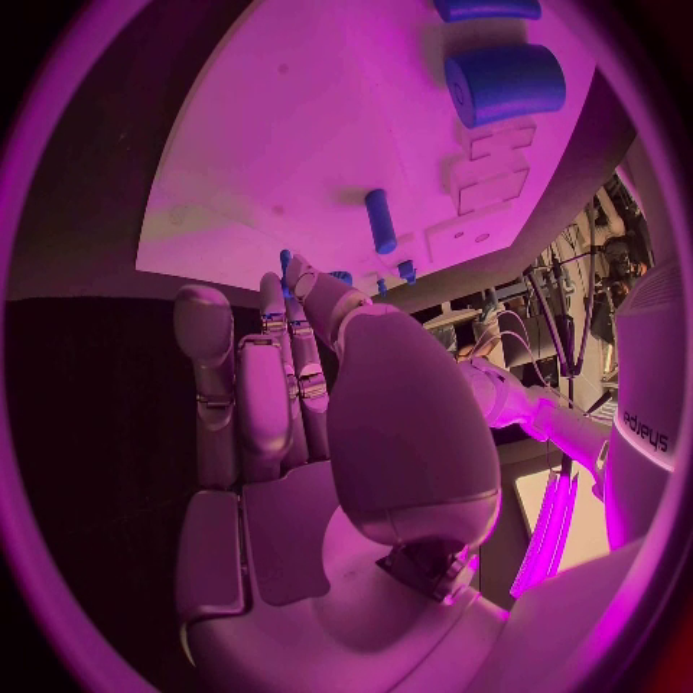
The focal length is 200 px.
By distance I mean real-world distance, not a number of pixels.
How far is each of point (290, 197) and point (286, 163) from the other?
0.092 ft

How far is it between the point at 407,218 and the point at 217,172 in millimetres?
178

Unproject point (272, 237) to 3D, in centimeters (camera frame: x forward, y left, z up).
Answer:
(16.8, 6.6, 8.2)

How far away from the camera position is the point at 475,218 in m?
0.18

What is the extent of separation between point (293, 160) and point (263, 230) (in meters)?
0.07

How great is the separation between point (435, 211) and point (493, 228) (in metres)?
0.12

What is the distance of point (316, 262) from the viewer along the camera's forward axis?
0.23m

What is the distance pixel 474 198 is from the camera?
12.9 cm

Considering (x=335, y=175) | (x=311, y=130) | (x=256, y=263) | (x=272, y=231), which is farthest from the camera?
(x=256, y=263)

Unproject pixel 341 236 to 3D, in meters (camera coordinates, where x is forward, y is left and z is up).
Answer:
(0.194, 0.000, 0.093)

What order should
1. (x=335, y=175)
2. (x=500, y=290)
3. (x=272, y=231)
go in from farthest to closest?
(x=500, y=290) > (x=272, y=231) > (x=335, y=175)

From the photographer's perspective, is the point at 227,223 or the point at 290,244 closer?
the point at 227,223

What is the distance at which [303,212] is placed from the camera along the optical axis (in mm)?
149

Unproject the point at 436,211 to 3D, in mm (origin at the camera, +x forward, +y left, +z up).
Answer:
(176, -103, 116)

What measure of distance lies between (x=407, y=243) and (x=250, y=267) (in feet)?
0.64

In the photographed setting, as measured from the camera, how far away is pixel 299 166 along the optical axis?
0.350ft

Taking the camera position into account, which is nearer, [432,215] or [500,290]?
[432,215]

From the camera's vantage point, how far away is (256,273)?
8.65 inches

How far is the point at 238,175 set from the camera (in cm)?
9.7

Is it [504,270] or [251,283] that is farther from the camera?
[504,270]

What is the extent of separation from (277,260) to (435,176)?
17.5 cm

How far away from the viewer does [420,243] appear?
231mm

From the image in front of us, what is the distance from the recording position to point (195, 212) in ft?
0.37
